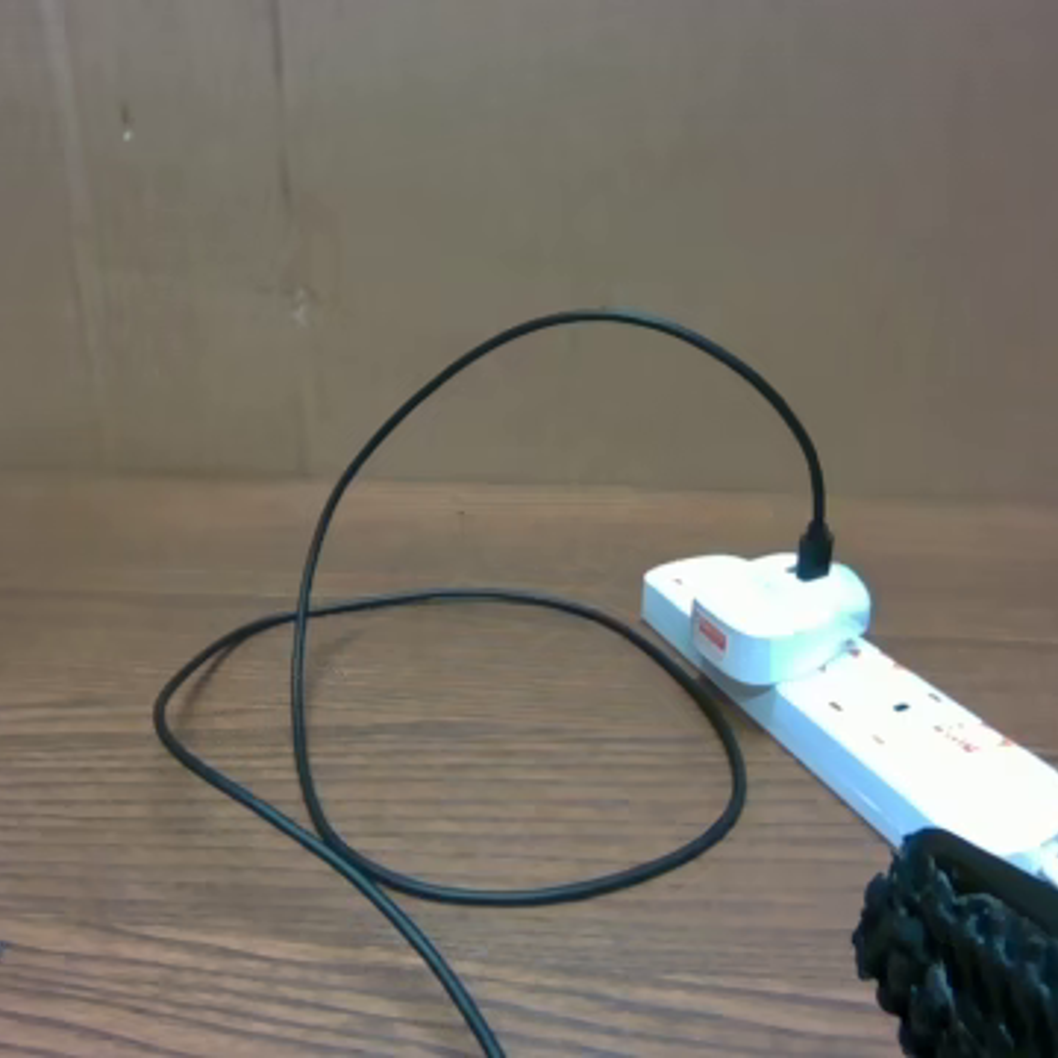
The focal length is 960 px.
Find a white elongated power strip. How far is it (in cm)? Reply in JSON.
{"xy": [915, 762], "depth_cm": 33.4}
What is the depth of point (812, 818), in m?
0.349
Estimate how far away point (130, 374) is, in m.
0.637
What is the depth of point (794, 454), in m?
0.600
